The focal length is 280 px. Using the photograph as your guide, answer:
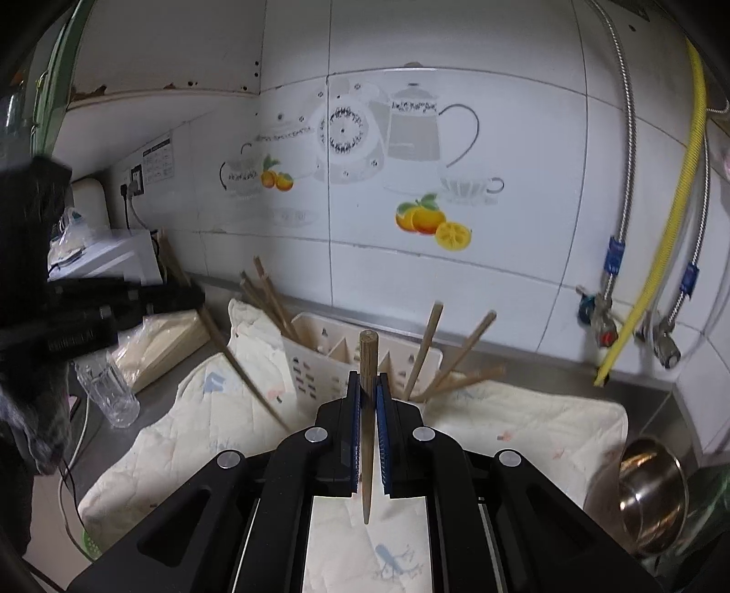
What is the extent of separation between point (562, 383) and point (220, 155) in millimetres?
679

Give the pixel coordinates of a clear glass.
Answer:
(107, 388)

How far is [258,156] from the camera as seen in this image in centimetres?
38.0

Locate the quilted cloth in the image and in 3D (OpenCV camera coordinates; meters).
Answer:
(524, 429), at (0.246, 0.182, 0.352)

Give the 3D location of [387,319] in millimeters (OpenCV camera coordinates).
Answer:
(35, 14, 430)

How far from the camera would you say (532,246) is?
29.5cm

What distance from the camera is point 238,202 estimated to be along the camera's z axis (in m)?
0.44

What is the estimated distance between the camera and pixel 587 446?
301 mm

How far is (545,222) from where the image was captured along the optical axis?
0.901 feet

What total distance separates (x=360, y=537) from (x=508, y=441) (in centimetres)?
25.0

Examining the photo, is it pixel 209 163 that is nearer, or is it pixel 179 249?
pixel 209 163

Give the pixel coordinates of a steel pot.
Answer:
[652, 493]

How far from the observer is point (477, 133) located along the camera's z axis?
0.848 feet

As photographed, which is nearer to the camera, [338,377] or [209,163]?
[338,377]

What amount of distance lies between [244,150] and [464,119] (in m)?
0.34

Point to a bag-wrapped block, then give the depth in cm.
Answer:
(159, 338), 46.6 cm

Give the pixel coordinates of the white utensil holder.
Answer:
(315, 356)

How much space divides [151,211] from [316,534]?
809 millimetres

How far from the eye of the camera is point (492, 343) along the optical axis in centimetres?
37.6

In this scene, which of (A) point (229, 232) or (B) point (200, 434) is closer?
(B) point (200, 434)

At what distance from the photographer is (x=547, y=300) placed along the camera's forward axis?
31.7cm

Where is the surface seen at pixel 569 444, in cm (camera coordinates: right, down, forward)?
(32.2, 20.9, 31.5)

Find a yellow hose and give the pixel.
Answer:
(670, 238)
